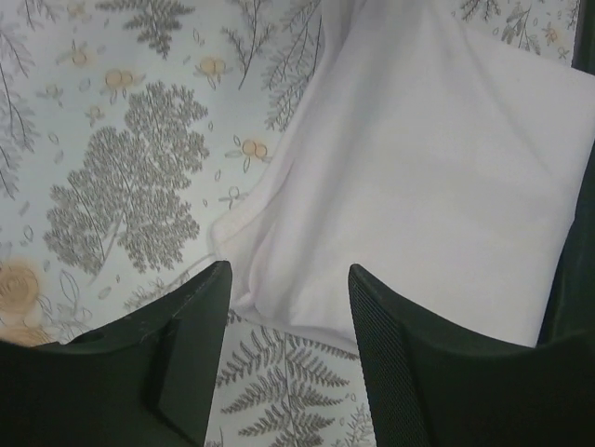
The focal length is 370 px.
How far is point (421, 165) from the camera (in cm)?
22.5
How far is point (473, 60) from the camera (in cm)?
24.7
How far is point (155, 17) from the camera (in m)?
0.237
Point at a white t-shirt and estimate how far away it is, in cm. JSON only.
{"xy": [429, 167], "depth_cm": 22.5}
